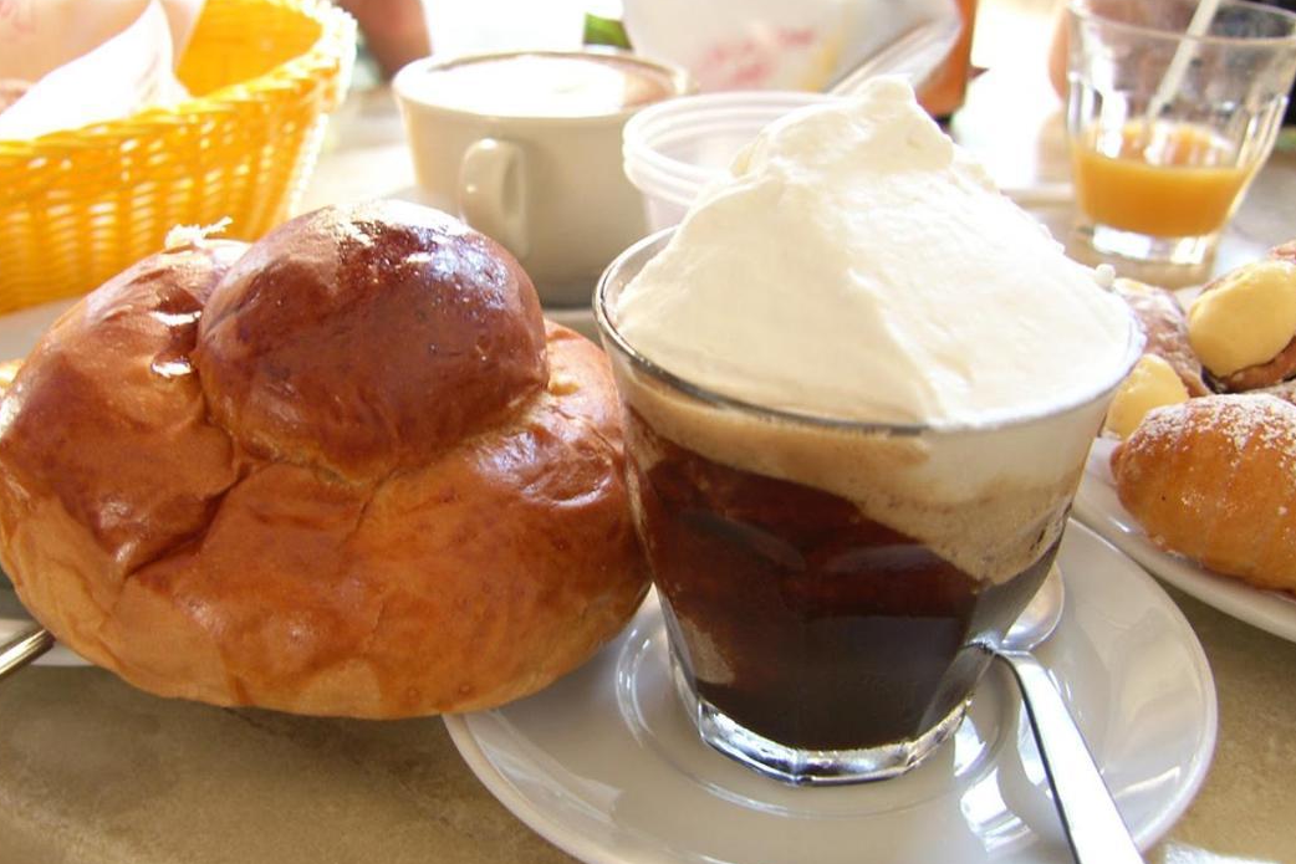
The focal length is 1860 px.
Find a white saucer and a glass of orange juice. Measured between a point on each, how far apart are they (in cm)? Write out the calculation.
White saucer: at (858, 836), depth: about 33.5 cm
Glass of orange juice: at (1171, 116), depth: about 59.7 cm
Gap across the image: about 22.6 cm
Depth gap = 59.7 - 33.5 = 26.2 cm
Distance = sqrt(gap across the image^2 + depth gap^2) = sqrt(22.6^2 + 26.2^2) = 34.6 cm
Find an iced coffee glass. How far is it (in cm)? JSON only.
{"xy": [838, 555], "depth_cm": 32.8}
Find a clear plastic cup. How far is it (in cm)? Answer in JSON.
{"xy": [695, 143], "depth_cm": 54.0}
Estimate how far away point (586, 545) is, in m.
0.360
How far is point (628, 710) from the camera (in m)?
0.365
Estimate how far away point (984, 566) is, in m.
0.333
